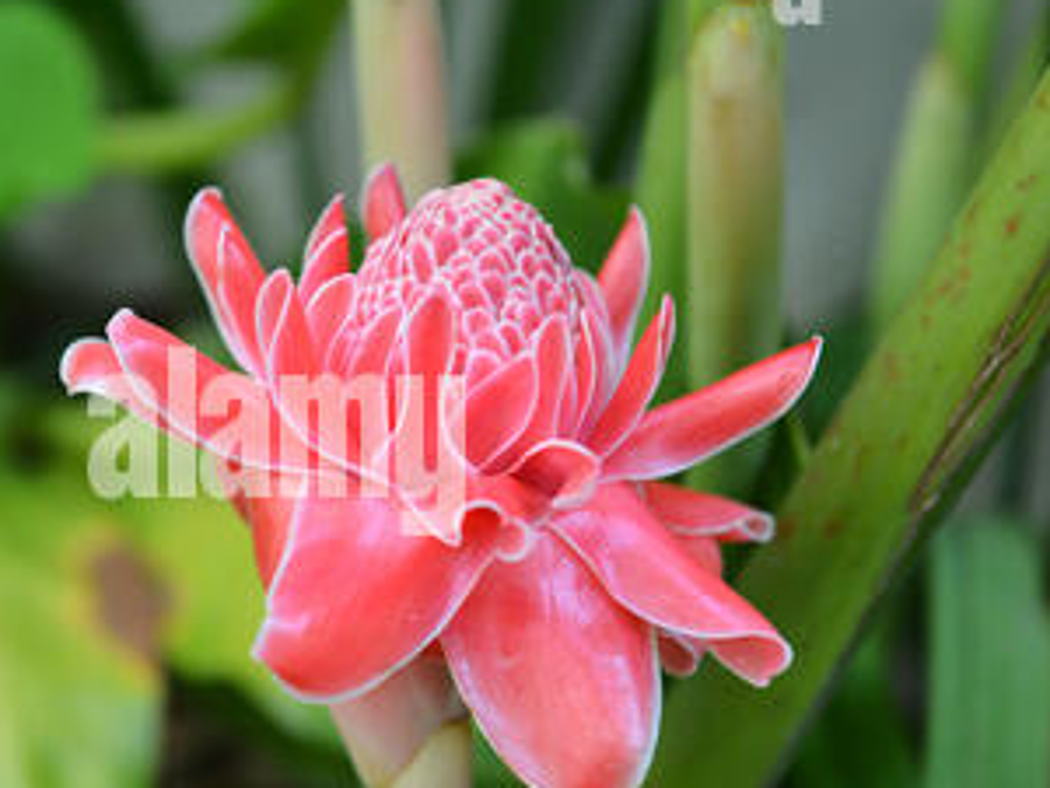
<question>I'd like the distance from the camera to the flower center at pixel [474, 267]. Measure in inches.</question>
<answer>18.9 inches.</answer>
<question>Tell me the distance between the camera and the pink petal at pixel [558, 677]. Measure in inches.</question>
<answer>18.2 inches.</answer>
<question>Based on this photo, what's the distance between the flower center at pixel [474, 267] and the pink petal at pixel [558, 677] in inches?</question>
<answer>3.4 inches.</answer>
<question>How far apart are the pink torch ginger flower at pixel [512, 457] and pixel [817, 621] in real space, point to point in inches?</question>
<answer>4.2 inches.</answer>
